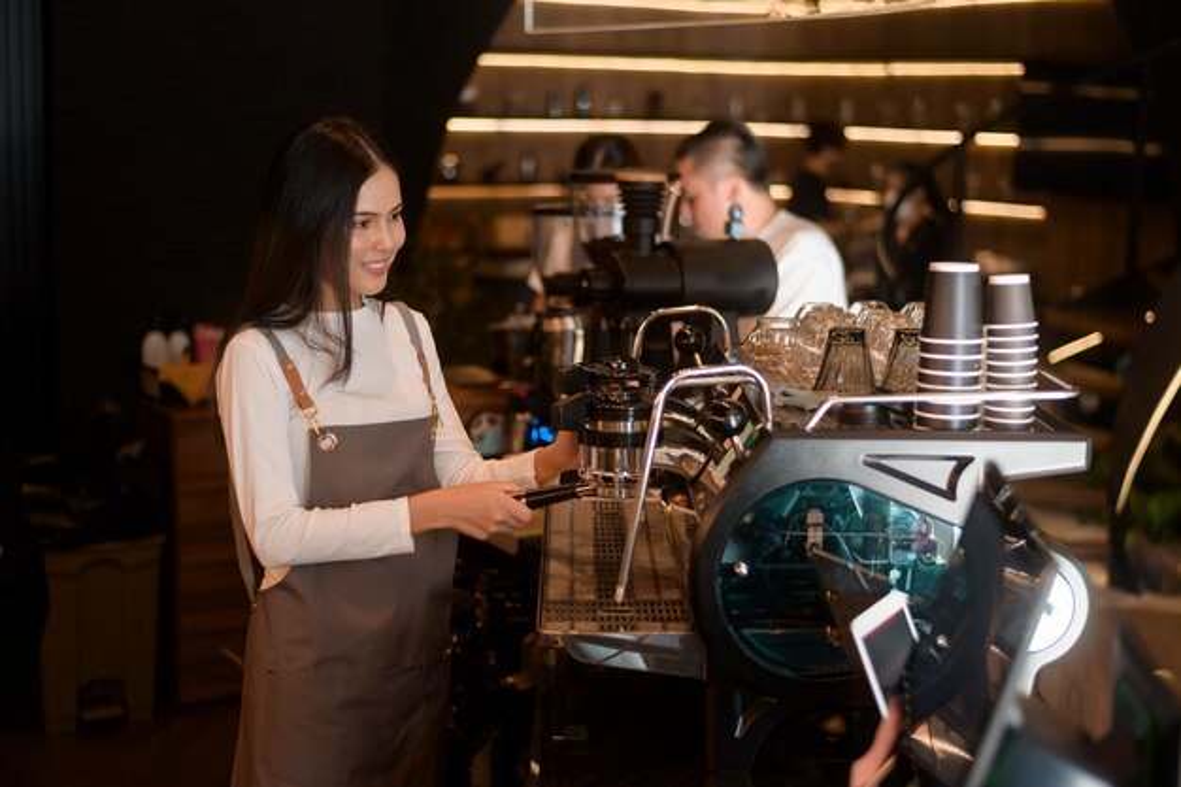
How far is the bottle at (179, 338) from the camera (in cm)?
586.7
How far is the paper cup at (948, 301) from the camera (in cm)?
221.3
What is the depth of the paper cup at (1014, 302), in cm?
225.2
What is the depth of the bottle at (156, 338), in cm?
581.6
